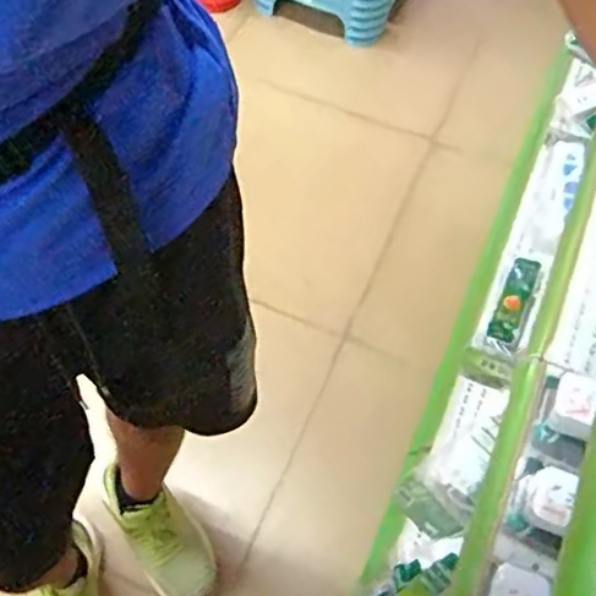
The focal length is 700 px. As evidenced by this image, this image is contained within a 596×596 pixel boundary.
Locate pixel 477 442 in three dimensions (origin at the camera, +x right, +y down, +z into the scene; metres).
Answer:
(0.292, 0.235, 1.141)

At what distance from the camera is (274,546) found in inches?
50.56

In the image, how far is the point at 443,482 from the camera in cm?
110.0

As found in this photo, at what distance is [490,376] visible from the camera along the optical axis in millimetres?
1203

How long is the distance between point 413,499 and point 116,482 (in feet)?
1.60

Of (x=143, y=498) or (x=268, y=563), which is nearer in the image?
(x=143, y=498)

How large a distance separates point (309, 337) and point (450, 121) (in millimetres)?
802

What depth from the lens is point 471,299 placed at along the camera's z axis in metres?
1.33

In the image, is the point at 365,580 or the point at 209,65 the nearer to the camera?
the point at 209,65

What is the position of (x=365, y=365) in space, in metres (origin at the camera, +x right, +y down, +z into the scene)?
(0.140, 0.141, 1.468)

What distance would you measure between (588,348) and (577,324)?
0.115ft

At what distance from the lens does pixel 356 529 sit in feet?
4.29

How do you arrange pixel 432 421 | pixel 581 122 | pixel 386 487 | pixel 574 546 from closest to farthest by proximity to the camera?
pixel 574 546 < pixel 432 421 < pixel 386 487 < pixel 581 122

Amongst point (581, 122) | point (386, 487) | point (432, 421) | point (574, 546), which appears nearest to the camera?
point (574, 546)

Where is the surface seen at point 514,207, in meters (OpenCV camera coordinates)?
(0.437, -0.181, 1.439)

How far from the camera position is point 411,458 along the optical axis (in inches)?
44.36

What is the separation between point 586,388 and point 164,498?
0.72 m

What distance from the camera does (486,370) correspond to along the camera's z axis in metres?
1.21

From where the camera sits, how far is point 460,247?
1.66 m

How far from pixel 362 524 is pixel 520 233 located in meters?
0.64

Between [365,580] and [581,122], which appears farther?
[581,122]

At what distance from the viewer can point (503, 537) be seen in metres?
0.71

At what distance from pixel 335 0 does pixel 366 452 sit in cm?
113.0
